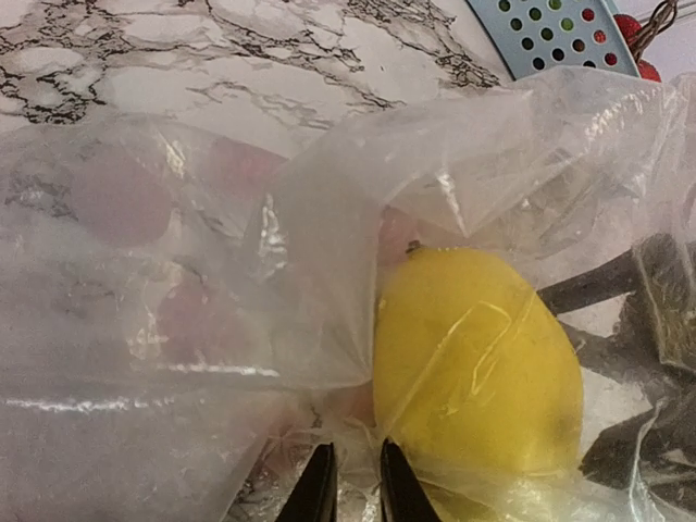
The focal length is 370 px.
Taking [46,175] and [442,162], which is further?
[442,162]

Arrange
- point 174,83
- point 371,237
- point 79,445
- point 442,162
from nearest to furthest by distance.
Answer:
point 79,445, point 174,83, point 371,237, point 442,162

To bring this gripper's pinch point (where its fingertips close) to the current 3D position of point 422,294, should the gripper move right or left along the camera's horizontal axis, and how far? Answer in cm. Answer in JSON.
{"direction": "right", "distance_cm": 1.8}

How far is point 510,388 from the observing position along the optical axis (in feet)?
0.27

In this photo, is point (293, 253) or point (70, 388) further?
point (293, 253)

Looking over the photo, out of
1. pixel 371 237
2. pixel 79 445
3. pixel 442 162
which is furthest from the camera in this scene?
pixel 442 162

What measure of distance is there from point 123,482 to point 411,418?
0.08m

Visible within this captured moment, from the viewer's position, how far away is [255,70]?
0.11 m

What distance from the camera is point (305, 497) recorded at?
66 millimetres

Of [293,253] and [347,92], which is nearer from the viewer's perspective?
[293,253]

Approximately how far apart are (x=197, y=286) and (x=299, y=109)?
0.220ft

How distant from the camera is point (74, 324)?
7.0 cm

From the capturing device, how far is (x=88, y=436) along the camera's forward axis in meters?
0.07

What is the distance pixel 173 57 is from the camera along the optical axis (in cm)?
9.0

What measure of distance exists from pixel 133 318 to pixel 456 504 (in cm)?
9.5

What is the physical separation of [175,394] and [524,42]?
260 mm

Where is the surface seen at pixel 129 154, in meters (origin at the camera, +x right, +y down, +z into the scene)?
(-0.060, -0.030, 0.082)

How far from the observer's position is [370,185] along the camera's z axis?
0.12 m

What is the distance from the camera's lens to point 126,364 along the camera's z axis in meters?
0.08

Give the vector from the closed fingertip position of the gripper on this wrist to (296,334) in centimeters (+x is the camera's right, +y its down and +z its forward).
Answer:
(-1.8, -3.4, 1.0)

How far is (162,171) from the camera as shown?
0.09m

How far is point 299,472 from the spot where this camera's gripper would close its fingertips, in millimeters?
21

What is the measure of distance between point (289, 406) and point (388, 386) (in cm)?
2.9

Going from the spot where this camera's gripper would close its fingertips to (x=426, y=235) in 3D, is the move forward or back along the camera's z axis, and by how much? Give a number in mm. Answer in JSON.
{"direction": "forward", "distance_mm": 43}

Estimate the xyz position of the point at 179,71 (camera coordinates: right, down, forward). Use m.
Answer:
(-0.053, -0.059, 0.091)

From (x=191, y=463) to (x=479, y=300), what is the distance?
0.09m

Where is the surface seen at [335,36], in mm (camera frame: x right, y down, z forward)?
(-8, -93, 127)
